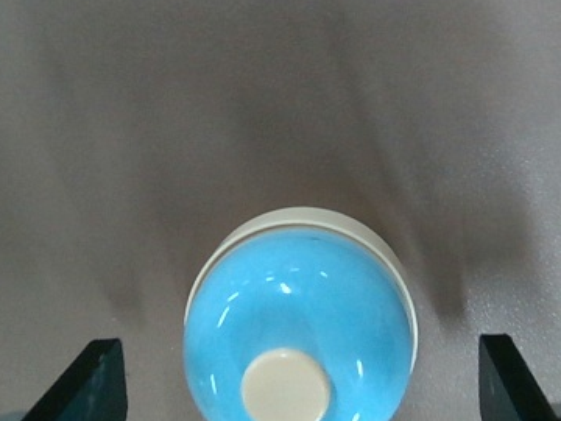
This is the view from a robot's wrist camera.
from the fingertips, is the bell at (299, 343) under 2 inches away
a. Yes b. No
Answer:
a
